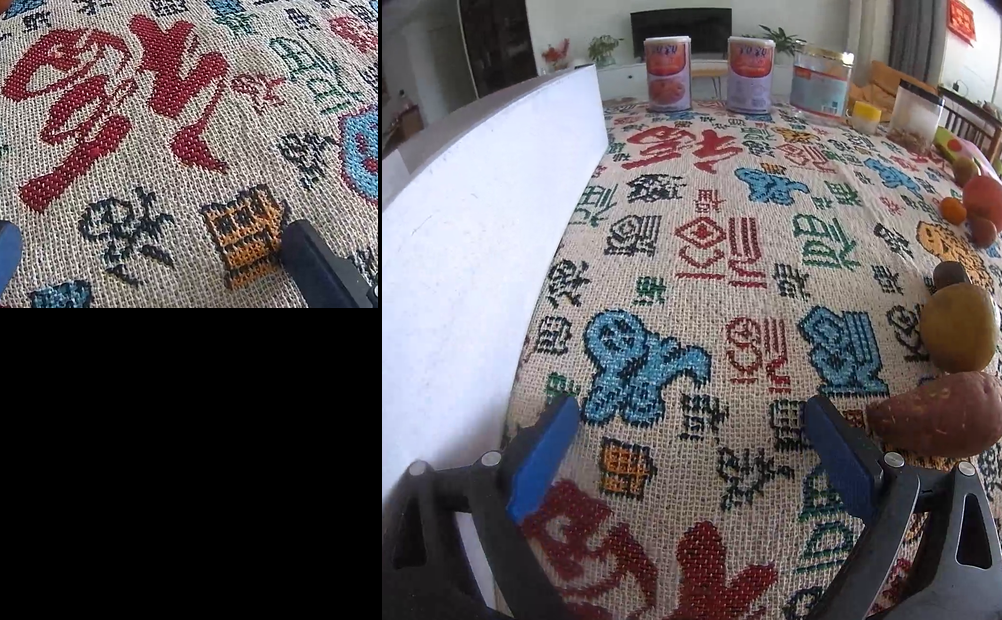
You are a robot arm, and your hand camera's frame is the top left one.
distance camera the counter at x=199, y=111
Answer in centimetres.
15 centimetres

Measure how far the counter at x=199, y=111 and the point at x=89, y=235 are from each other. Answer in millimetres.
74 millimetres

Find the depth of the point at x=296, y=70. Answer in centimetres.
17 centimetres

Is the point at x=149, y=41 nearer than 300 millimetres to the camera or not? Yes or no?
yes

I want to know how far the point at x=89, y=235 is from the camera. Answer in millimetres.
116 millimetres

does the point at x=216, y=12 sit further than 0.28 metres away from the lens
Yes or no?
no

